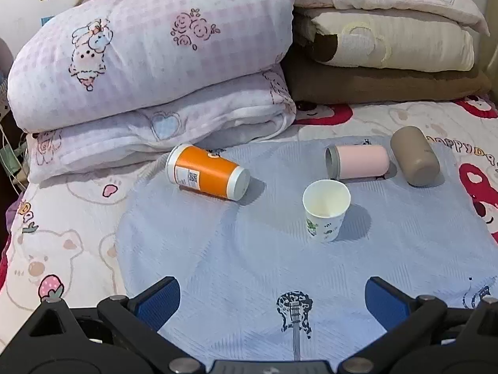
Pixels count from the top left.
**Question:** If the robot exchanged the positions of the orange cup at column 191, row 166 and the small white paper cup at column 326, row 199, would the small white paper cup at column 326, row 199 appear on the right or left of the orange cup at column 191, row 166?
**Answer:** Left

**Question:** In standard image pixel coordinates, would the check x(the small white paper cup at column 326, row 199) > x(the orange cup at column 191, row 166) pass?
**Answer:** Yes

